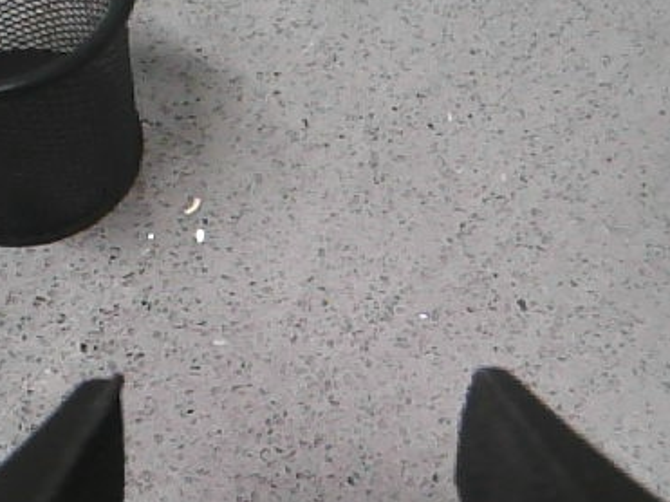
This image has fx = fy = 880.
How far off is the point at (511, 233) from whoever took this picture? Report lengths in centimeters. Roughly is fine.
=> Somewhere near 33 cm.
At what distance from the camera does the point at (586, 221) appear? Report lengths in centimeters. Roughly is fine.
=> Around 34 cm.
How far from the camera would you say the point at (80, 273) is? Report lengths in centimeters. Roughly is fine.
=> 30 cm, roughly.
